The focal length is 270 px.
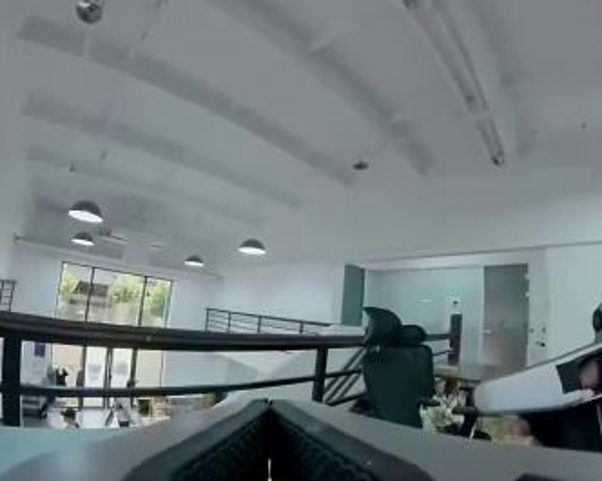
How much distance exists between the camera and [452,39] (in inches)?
77.74

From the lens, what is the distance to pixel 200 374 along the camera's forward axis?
24.016ft

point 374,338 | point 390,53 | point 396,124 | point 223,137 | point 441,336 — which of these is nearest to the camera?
point 374,338

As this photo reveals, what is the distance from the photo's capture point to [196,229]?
24.239 feet

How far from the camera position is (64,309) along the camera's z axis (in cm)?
523.4

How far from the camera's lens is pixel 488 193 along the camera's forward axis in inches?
154.35

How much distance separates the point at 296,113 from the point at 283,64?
2.977 ft

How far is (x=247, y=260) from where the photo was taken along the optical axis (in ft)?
24.326

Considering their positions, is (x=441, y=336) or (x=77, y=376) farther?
(x=77, y=376)

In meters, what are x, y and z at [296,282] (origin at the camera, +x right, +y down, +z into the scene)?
(-0.100, 0.986, 6.420)

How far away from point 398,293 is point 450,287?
1.213m

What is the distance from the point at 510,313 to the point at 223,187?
6.429m

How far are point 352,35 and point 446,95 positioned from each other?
1371 millimetres

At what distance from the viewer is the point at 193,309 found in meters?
7.356

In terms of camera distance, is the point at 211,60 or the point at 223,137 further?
the point at 223,137

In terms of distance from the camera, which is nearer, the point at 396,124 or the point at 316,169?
the point at 396,124

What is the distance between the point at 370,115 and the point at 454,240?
2300 mm

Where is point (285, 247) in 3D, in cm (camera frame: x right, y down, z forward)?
(-37.8, 17.4, 675.0)

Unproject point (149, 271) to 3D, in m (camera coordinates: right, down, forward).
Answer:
(-4.203, 0.810, 6.865)

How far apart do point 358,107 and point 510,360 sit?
515.7cm

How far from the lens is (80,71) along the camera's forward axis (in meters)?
2.605

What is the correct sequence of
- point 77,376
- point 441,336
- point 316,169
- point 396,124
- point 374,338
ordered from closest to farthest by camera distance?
point 374,338 < point 441,336 < point 396,124 < point 316,169 < point 77,376

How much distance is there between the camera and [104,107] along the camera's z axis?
3348 mm
